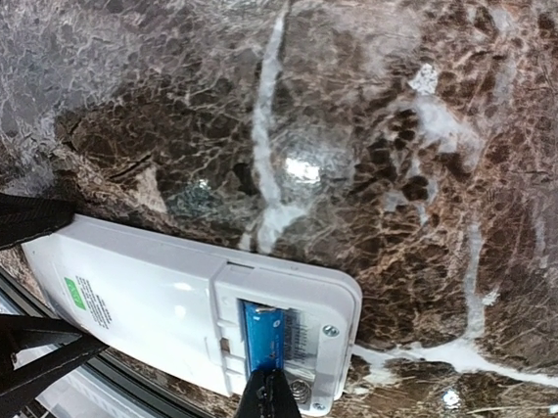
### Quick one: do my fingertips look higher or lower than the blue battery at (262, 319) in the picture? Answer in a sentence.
In the picture, the fingertips appear lower than the blue battery at (262, 319).

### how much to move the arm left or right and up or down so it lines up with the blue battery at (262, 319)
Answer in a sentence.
To face the blue battery at (262, 319) head-on, the hand should translate 0.1 cm left and 2.8 cm up.

